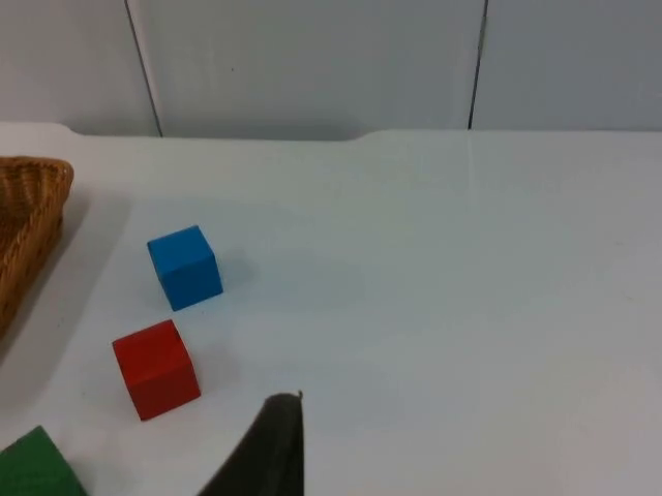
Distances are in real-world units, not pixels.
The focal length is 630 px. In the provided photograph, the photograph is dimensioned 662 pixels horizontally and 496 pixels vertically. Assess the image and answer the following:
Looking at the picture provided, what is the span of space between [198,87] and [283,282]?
315mm

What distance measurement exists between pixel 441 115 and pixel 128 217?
0.391 m

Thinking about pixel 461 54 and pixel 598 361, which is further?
pixel 461 54

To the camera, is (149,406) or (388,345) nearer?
(149,406)

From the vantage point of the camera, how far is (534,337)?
54.7 cm

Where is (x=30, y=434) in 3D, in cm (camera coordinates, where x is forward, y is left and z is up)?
(44.4, 20.9, -11.8)

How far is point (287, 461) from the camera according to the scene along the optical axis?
9.2 cm

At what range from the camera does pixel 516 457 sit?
18.39 inches

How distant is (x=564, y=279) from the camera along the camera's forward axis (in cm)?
59.5

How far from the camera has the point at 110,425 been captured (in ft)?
1.646

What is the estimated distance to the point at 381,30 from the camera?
0.709 metres

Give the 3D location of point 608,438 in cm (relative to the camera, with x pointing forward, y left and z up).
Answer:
(47.5, -20.8, -12.9)

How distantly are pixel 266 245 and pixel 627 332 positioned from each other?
1.132 feet

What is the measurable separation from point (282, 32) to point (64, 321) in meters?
0.394

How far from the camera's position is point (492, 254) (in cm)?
62.4

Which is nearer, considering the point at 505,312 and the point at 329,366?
the point at 329,366

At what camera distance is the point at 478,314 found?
568mm

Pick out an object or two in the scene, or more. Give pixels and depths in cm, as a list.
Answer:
- green cube (36, 467): 42.5 cm
- red cube (156, 369): 47.9 cm
- blue cube (186, 266): 55.8 cm
